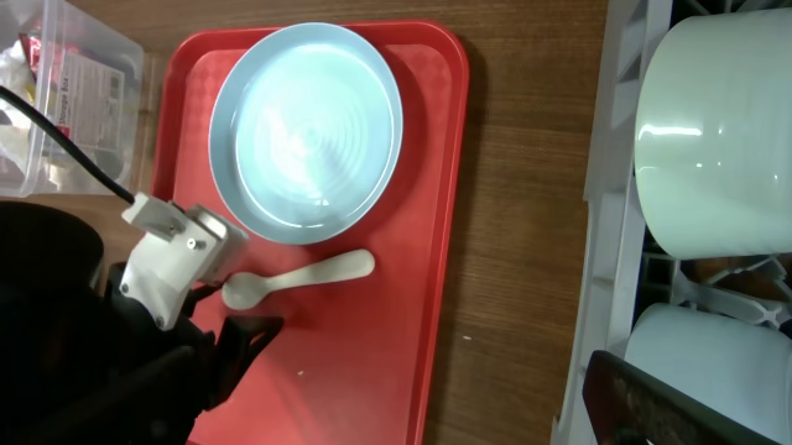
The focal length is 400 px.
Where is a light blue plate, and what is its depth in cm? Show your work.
Location: (306, 127)
Edge pixels: (306, 24), (306, 242)
Size in pixels = 242 − 24 = 218 px
Real size ≈ 18.2 cm
Depth = focal length × real size ÷ size in pixels = 400 × 18.2 ÷ 218 = 33.4 cm
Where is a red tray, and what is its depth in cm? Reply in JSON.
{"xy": [334, 387], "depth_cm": 33.4}
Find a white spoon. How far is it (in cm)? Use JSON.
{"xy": [245, 288], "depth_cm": 35.6}
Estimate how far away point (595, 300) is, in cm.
21.1
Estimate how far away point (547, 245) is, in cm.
28.6
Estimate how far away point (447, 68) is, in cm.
31.1
